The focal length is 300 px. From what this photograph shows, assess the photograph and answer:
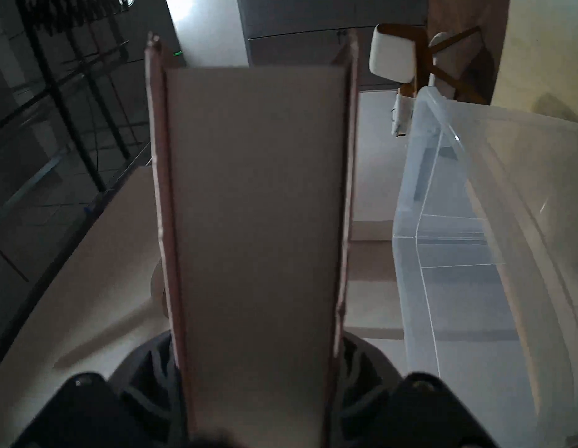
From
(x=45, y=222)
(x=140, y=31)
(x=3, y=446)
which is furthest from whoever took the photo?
(x=140, y=31)

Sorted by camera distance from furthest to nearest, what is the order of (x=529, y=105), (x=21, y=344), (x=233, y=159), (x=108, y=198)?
(x=108, y=198), (x=21, y=344), (x=529, y=105), (x=233, y=159)

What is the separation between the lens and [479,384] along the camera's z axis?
14.24 inches

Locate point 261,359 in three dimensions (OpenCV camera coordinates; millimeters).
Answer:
(-8, 40, 87)

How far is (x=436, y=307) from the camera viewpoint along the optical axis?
0.44m

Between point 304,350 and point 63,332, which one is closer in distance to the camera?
point 304,350

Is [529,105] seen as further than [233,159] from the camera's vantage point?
Yes

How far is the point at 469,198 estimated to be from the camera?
0.45 m

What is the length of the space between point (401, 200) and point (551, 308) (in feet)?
1.14

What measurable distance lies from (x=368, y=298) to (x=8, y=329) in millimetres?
2251

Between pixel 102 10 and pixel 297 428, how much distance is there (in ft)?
6.57

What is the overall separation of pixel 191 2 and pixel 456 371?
14.428ft

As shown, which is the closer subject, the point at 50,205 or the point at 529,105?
the point at 529,105

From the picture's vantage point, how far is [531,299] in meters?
0.16

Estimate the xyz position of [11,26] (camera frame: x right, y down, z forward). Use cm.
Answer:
(-323.0, -241.9, 268.3)

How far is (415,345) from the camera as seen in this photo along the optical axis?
16.03 inches

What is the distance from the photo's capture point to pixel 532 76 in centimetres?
44.3

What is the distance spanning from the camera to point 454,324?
1.377ft

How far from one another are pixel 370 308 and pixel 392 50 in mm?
1804

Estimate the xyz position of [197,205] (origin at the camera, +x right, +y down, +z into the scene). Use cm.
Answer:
(-2.4, -0.5, 7.9)

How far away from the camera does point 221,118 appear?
0.07m

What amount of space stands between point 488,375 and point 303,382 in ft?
1.34

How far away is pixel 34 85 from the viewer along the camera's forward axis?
311.2 centimetres
